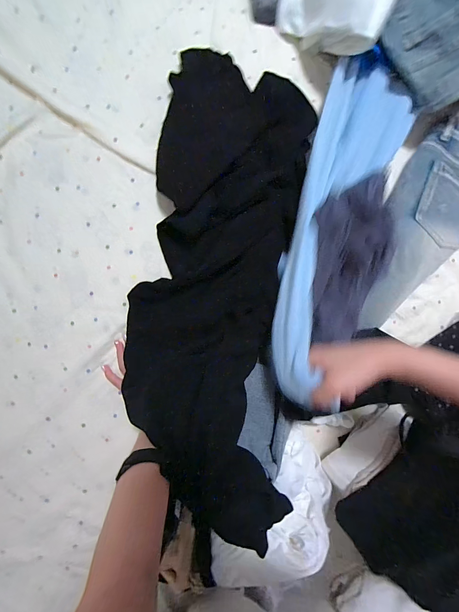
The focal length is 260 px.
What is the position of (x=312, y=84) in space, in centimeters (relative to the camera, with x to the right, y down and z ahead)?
(15.3, -41.0, 48.4)

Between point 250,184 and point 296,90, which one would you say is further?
point 296,90

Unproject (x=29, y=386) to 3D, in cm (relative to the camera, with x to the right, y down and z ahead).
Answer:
(-32.5, 13.0, 42.2)

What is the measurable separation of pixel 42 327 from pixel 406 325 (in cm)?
63.9

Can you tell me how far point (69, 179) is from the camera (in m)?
0.43

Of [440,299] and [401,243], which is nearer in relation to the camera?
[401,243]

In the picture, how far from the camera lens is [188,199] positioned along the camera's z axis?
1.404ft

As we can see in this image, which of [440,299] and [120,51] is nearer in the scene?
[120,51]

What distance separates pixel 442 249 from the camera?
1.470 ft

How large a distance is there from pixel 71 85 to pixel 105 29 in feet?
0.36

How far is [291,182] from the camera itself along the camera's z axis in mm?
426

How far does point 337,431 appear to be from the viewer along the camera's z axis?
0.49 m

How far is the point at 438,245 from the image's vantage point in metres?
0.45

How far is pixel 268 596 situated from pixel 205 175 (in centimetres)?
67.6

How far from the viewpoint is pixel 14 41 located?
42.3 cm

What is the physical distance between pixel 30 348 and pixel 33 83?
429mm

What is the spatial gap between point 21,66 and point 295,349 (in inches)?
24.17

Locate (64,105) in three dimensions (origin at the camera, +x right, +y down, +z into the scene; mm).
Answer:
(-273, -331, 431)

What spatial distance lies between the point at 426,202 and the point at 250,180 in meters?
0.32

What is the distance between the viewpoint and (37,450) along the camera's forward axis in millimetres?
424

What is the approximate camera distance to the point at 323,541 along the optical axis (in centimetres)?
38.9
